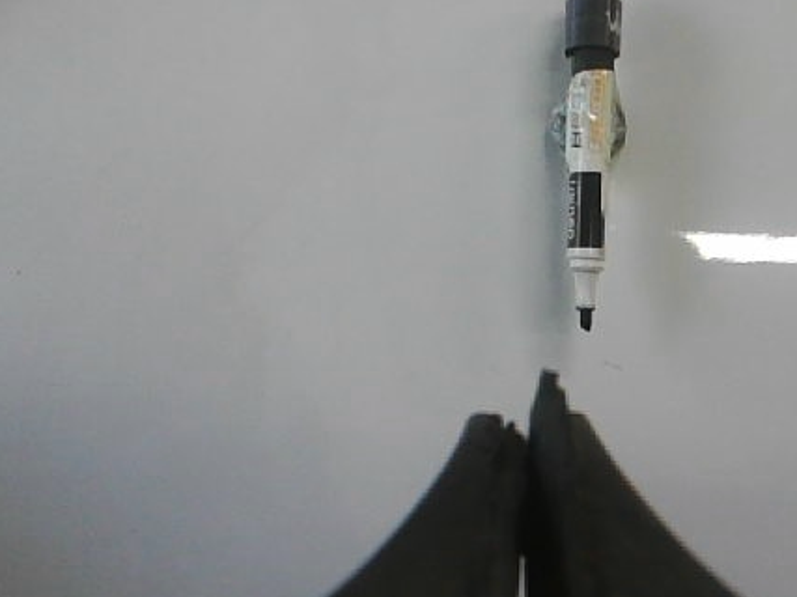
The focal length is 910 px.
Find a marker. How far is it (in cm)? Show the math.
Location: (594, 8)
Edges: (564, 145), (612, 147)
Apparent size = √((612 - 564)² + (147 - 145)²) = 48 px
Actual size ≈ 1.8 cm
Depth = focal length × actual size / apparent size = 910 × 1.8 / 48 = 34.1 cm
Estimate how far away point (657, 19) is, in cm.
36.4
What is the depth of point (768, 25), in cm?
36.3
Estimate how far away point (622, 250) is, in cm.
35.8
